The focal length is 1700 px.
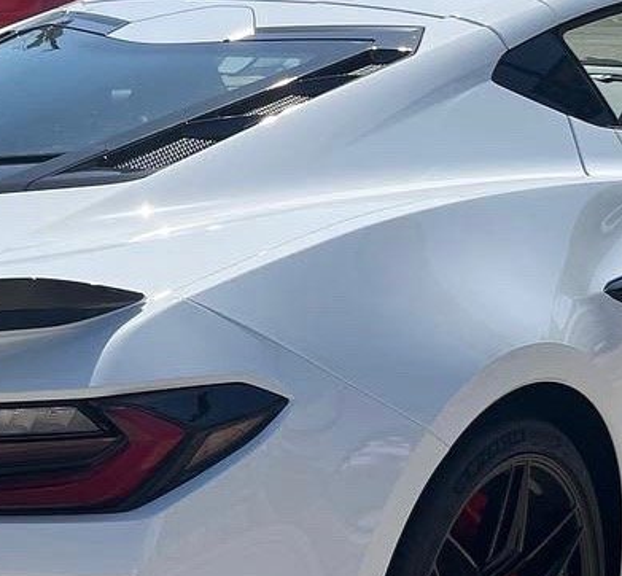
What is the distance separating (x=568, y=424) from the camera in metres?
2.81

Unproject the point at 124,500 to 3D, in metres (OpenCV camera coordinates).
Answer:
(-0.22, 0.25, 2.02)

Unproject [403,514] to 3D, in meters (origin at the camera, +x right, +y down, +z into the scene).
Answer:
(0.12, 0.30, 2.29)

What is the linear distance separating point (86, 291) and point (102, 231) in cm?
41

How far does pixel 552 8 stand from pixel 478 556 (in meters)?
1.25

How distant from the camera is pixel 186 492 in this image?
2037mm

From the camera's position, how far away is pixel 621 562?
9.74ft

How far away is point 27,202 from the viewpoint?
2.66m

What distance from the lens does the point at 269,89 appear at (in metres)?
2.99

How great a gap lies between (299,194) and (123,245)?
0.39 metres

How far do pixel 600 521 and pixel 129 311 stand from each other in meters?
1.11

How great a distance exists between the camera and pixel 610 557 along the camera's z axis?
2975mm

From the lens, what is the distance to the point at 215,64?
3.14 meters

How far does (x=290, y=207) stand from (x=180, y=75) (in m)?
0.60

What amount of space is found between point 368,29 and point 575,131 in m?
0.43

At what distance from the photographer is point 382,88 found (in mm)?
2982

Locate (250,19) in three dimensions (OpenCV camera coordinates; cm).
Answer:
(-12, -53, 334)

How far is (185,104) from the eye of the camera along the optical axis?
299 cm
